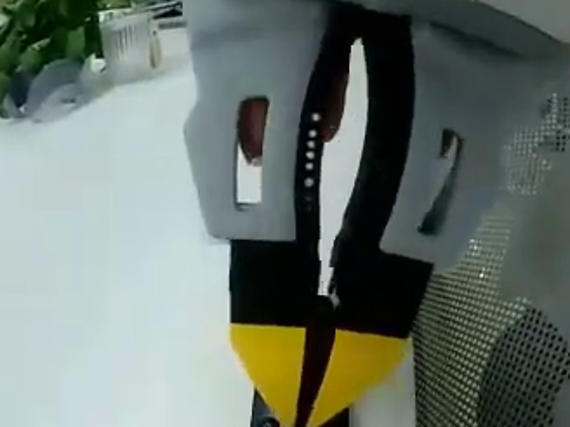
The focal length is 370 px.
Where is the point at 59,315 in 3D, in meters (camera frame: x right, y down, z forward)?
(-0.126, 0.047, 0.171)

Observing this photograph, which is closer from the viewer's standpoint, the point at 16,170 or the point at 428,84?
the point at 428,84

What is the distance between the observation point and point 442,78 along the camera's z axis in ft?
0.248

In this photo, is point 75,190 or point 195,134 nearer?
point 195,134

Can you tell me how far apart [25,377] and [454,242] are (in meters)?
0.196

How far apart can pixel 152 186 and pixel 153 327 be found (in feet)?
0.446

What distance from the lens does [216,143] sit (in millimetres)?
84

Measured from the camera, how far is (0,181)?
0.313 metres

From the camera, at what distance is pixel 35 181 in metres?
0.300

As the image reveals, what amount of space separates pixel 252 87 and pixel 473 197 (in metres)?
0.059

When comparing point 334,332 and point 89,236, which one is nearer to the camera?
point 334,332

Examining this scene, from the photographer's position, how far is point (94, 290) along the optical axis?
0.185 m

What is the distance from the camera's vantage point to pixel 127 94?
496 mm

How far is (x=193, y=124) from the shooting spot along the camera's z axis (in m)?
0.083

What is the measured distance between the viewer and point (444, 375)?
0.149 metres

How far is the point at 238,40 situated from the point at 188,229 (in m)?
0.167

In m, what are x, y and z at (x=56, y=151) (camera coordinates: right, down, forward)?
(-0.248, -0.087, 0.350)

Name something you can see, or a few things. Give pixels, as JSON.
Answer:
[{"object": "potted plant", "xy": [46, 30]}]
